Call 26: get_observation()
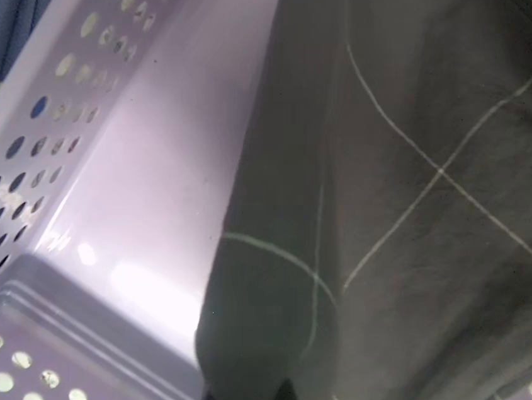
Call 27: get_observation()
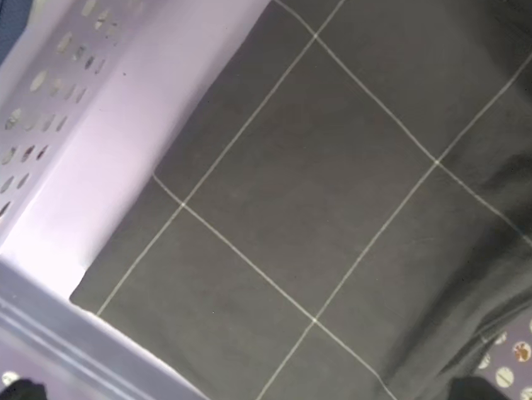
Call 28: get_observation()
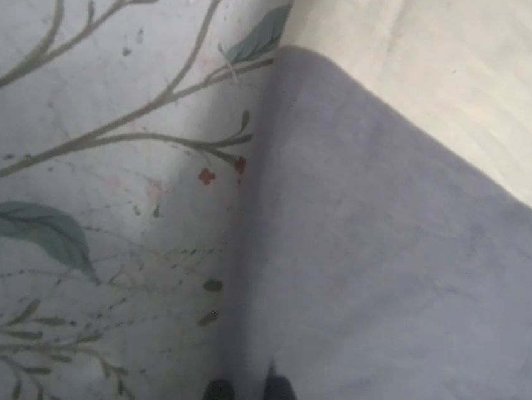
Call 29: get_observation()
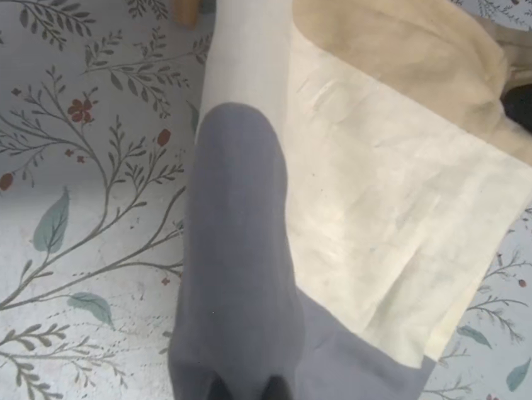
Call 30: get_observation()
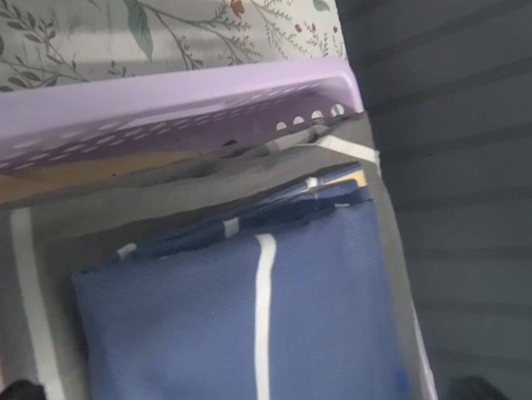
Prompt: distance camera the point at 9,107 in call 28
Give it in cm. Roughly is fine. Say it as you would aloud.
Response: nine centimetres

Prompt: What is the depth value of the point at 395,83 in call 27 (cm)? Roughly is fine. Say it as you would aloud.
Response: twenty-two centimetres

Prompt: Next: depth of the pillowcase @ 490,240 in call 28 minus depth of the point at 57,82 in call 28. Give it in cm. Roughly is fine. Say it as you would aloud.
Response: four centimetres

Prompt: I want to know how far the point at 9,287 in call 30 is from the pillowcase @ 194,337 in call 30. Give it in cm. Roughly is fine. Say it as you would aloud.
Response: six centimetres

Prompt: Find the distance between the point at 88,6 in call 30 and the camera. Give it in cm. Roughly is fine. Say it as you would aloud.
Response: twenty-two centimetres

